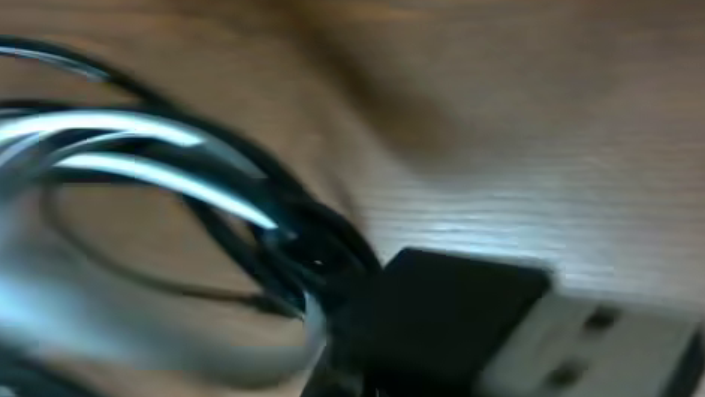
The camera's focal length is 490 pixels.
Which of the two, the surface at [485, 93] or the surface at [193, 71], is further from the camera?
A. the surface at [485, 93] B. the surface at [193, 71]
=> B
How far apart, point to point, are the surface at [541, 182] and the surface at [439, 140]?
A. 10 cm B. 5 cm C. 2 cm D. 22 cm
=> B
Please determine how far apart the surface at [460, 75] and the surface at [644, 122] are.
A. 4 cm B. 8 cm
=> B
